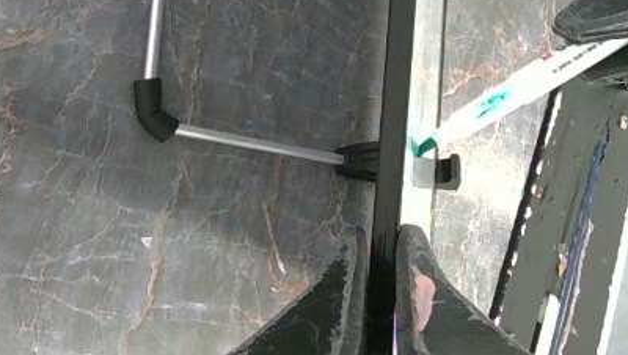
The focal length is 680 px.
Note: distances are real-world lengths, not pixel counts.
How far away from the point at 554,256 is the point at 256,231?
0.768ft

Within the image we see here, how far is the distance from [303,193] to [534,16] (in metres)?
0.23

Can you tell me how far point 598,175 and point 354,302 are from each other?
16.92 inches

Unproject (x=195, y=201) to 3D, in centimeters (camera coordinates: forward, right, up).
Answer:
(28.9, -4.8, -1.0)

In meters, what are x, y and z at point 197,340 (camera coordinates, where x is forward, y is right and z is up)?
(0.287, -0.047, -0.066)

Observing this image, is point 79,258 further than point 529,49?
No

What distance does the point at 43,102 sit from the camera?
0.26 metres

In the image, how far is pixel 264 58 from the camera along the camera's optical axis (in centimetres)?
31.3

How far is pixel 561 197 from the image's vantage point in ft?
1.48

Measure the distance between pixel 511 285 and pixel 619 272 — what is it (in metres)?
0.13

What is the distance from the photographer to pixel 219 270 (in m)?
0.29

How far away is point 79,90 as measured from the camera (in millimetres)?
263

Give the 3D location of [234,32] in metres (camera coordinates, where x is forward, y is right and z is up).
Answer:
(0.304, -0.034, 0.064)

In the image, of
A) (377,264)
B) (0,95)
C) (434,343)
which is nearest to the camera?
(434,343)

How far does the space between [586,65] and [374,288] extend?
12.0 centimetres

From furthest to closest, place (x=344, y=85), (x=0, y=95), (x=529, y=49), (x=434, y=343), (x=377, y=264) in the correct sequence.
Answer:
(x=529, y=49) > (x=344, y=85) > (x=0, y=95) > (x=377, y=264) > (x=434, y=343)

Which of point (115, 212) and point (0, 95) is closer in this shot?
point (0, 95)

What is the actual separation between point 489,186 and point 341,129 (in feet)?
0.39

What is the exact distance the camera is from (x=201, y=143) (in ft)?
0.96

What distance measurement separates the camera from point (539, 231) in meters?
0.43

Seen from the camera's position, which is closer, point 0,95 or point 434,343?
point 434,343

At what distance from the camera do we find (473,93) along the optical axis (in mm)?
401

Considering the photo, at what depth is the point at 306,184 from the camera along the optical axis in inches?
12.75
